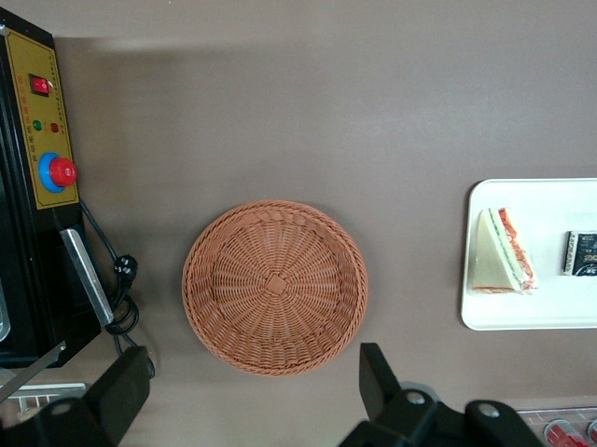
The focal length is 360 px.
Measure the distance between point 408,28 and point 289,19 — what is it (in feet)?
0.600

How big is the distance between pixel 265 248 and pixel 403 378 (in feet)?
1.153

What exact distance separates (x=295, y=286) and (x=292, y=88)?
32.2cm

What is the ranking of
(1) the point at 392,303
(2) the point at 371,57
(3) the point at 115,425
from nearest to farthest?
(3) the point at 115,425 < (2) the point at 371,57 < (1) the point at 392,303

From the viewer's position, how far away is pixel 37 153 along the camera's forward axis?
1.622 feet

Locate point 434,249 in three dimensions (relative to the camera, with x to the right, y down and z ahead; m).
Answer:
(0.228, 0.035, 0.617)

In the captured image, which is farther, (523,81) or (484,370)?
(484,370)

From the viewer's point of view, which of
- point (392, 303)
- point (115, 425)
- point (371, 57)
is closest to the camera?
point (115, 425)

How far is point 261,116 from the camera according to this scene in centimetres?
57.5

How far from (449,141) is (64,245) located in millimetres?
615

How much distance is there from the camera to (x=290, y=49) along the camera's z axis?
55.8 centimetres

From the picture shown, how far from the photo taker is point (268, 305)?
62.2 cm

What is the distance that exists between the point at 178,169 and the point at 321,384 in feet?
1.492

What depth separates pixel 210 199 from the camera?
23.55 inches

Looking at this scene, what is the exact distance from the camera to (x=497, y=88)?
57.0cm

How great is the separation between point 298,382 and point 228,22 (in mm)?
617

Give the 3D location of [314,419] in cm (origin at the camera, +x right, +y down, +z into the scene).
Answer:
(2.6, 35.9, 67.5)

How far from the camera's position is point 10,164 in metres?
0.454

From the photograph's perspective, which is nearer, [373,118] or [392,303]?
[373,118]

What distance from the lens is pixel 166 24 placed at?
551mm

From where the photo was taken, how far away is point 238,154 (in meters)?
0.585

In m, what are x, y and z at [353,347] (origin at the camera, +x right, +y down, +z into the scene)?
(0.093, 0.215, 0.649)

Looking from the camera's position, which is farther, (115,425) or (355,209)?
(355,209)
